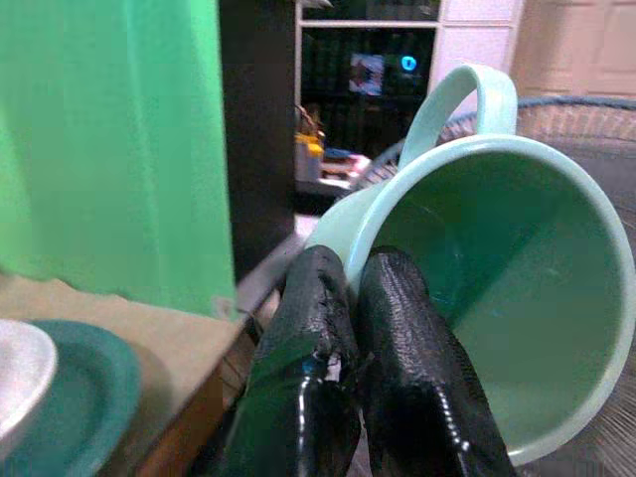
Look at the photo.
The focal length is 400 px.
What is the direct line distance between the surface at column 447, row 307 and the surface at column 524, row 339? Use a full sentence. The surface at column 447, row 307 and the surface at column 524, row 339 sit about 1.4 in from each other.
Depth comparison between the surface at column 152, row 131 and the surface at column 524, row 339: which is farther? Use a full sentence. In this photo, of the surface at column 152, row 131 and the surface at column 524, row 339, the more distant one is the surface at column 152, row 131.
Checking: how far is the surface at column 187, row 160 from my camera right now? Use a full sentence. As far as I can tell, the surface at column 187, row 160 is 13.9 in from the camera.
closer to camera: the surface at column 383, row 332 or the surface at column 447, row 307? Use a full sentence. Weighing the surface at column 383, row 332 against the surface at column 447, row 307 for camera distance, the nearer is the surface at column 383, row 332.
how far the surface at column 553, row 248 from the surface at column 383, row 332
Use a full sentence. Between the surface at column 553, row 248 and the surface at column 383, row 332, the distance is 3.1 in.
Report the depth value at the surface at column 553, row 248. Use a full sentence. In camera coordinates, the surface at column 553, row 248 has a depth of 4.6 in.
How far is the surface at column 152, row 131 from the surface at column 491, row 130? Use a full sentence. The straight-line distance between the surface at column 152, row 131 and the surface at column 491, row 130 is 12.7 in.
